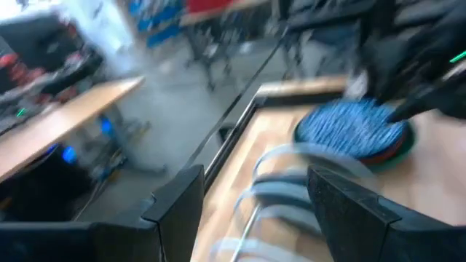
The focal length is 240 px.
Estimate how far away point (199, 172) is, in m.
0.096
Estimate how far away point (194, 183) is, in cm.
8.5
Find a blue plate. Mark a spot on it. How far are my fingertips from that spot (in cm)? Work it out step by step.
Where the fingertips would meet: at (257, 174), depth ≈ 11.0 cm
Blue plate: at (345, 126), depth ≈ 52.8 cm
Ahead = object depth − fingertip depth = 52.8 − 11.0 = 41.8 cm
Right of the fingertips ≈ 23.8 cm
Down from the fingertips ≈ -3.5 cm
Distance = √(ahead² + right² + down²) = √(41.8² + 23.8² + (-3.5)²) = 48.2 cm
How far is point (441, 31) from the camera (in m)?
0.313
